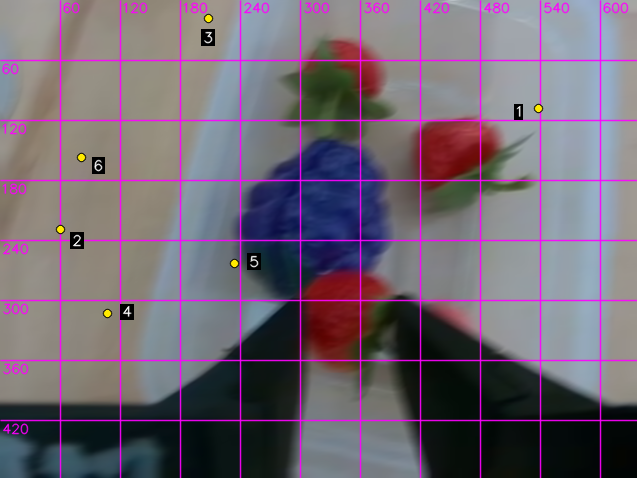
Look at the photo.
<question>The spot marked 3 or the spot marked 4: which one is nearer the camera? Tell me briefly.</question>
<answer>Should be the spot marked 4.</answer>
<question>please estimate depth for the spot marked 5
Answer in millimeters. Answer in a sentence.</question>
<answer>I'd say 170 millimetres.</answer>
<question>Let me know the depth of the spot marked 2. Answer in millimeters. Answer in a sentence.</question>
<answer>It's roughly 169 millimetres from the lens.</answer>
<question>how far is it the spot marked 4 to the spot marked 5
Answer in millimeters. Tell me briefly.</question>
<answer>About 52 millimetres.</answer>
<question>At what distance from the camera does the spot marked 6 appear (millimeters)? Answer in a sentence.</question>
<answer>Its depth is about 178 millimetres.</answer>
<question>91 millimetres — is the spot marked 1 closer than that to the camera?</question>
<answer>No</answer>
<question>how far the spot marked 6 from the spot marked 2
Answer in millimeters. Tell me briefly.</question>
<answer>Close to 32 millimetres.</answer>
